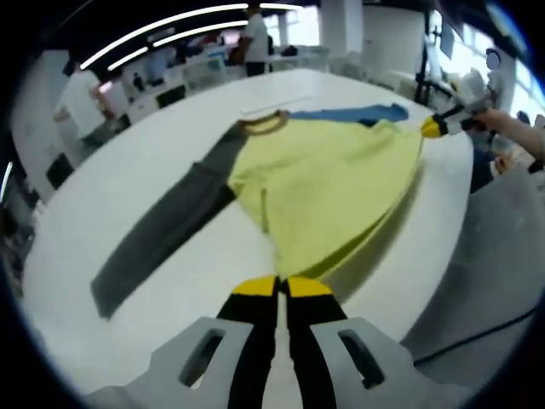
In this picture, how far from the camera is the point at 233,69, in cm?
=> About 181.4 centimetres
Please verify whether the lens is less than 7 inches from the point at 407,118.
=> No
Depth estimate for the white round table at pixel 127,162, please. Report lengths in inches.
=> About 15.4 inches
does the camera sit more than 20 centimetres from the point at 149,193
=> Yes
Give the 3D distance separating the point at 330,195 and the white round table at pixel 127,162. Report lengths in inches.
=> About 22.2 inches
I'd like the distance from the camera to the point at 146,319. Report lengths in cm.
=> About 14.0 centimetres
